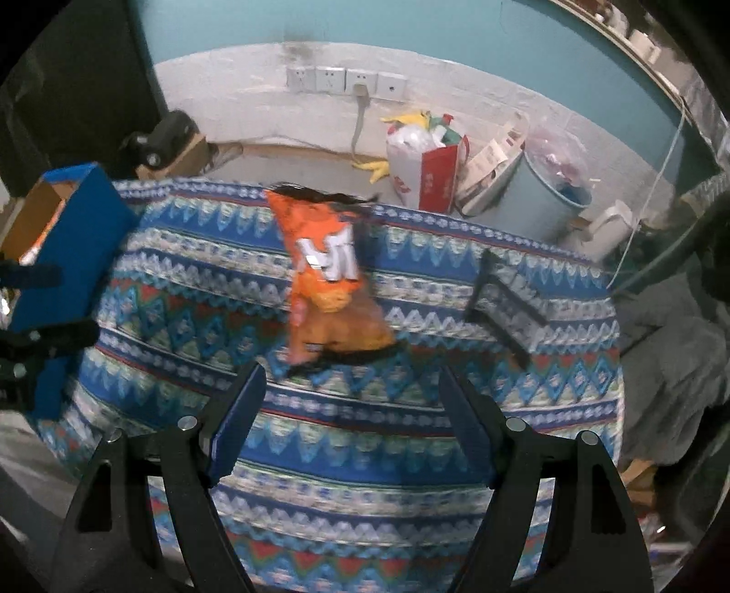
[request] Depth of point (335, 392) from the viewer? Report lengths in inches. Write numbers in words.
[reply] nine inches
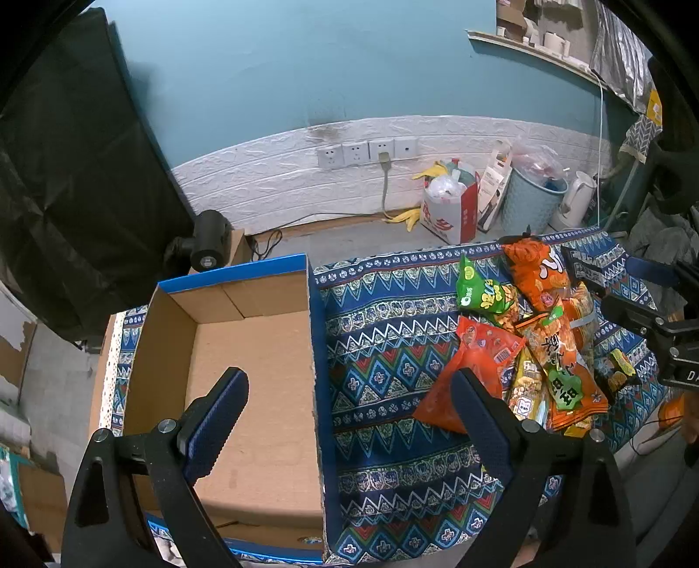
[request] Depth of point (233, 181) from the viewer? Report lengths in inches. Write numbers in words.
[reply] thirty-one inches
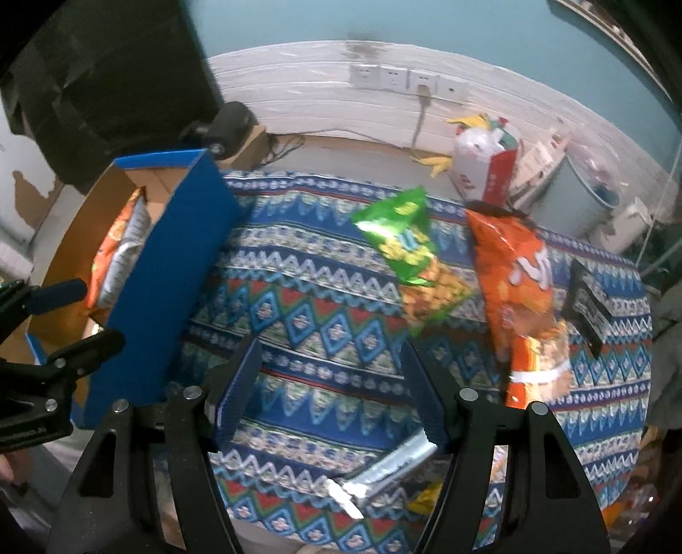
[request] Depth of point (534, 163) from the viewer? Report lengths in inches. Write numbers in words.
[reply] twenty-two inches
